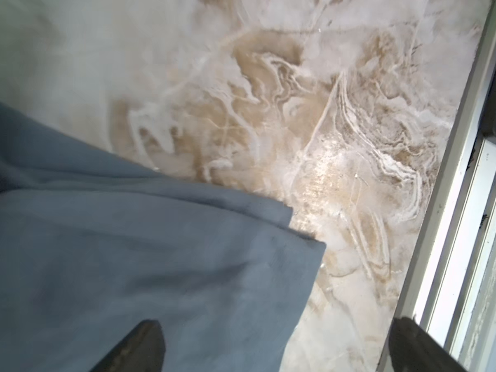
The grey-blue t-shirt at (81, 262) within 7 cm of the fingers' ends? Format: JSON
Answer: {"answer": false}
